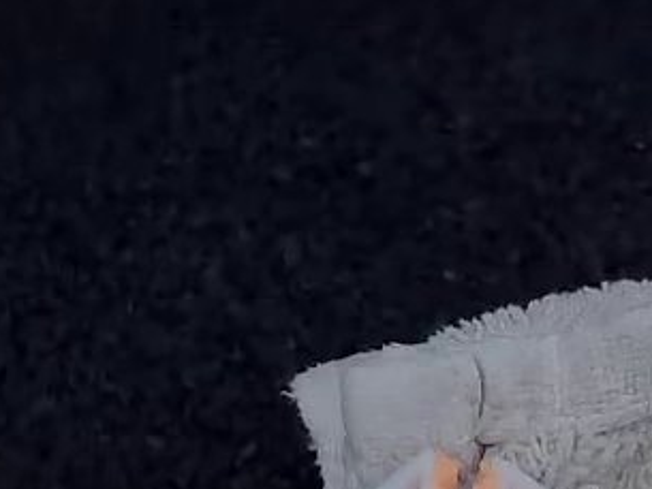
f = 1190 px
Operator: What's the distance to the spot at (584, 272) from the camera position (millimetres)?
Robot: 178 millimetres.
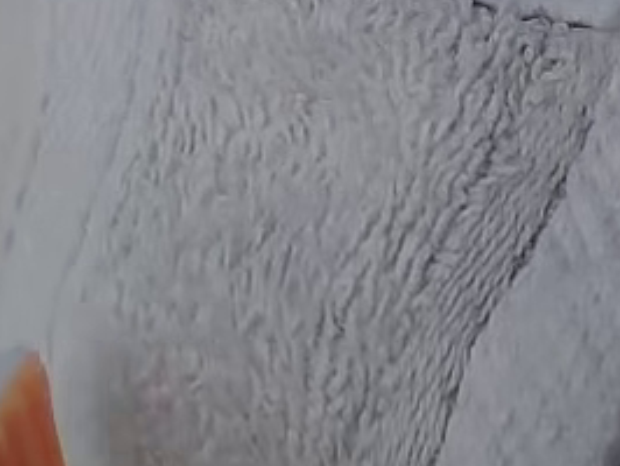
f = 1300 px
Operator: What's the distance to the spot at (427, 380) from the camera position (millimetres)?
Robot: 108 millimetres.
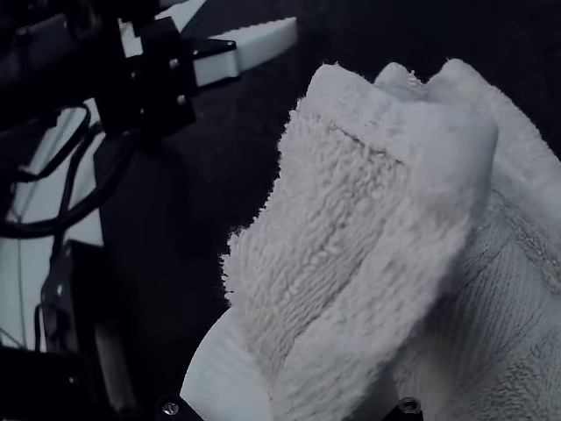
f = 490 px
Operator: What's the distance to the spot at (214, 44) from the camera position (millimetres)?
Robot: 203 millimetres.
